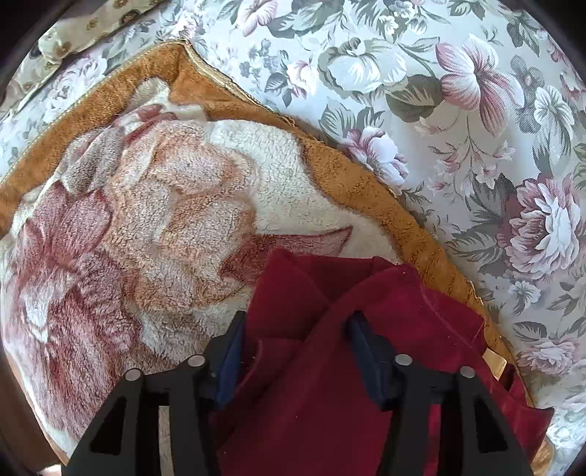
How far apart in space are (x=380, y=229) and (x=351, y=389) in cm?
11.1

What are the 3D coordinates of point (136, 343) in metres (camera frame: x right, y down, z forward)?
(-0.100, 0.053, 0.110)

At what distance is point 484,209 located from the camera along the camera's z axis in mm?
114

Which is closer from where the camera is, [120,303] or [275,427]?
[275,427]

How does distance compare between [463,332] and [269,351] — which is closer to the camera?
[269,351]

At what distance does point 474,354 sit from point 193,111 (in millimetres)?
318

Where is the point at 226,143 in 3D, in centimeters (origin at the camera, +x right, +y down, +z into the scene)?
(-5.1, -8.7, 14.7)

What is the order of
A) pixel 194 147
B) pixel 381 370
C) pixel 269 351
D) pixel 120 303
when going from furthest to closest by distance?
pixel 194 147 > pixel 120 303 > pixel 269 351 > pixel 381 370

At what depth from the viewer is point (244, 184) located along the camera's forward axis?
0.153 metres

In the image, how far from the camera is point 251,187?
15.3cm

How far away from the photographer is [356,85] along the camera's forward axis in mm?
126

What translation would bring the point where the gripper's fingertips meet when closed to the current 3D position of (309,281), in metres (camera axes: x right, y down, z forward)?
(0.005, -0.027, -0.025)

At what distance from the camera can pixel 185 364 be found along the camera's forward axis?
0.221 feet

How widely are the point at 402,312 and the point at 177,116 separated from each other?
259mm

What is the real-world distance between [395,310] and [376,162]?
0.385 ft

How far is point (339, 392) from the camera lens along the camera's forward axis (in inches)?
3.46

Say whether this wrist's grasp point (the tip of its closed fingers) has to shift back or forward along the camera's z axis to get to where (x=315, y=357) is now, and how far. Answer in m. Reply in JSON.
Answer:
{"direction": "back", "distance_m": 0.037}

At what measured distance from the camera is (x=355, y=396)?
88 mm

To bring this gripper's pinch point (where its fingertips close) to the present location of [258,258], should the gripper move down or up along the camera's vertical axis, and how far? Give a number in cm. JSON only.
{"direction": "up", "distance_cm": 3.8}

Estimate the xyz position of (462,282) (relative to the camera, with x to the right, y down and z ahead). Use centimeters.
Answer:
(13.9, 1.9, 15.0)

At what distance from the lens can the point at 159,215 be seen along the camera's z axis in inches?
5.38

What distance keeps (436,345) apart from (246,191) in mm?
159

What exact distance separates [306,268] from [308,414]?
0.070 metres

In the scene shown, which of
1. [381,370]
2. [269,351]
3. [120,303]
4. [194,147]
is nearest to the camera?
[381,370]

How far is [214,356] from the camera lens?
7.4cm

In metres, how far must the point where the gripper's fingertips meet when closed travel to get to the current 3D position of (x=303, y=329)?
0.030

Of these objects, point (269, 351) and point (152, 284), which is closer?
point (269, 351)
